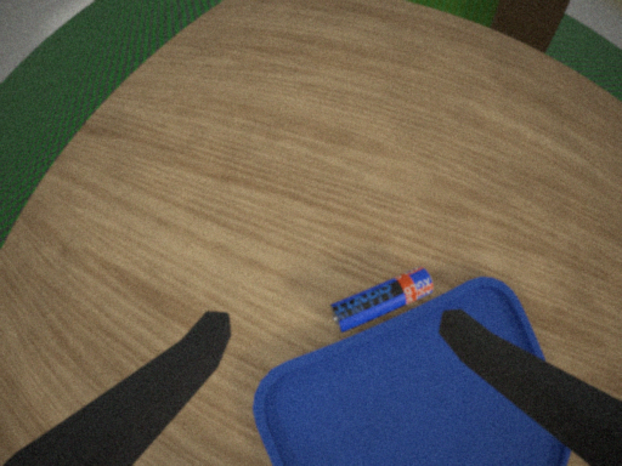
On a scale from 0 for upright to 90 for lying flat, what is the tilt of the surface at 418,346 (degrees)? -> around 90°
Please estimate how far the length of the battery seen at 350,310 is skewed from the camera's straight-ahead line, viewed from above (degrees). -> around 73°
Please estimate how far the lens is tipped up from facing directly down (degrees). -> around 25°
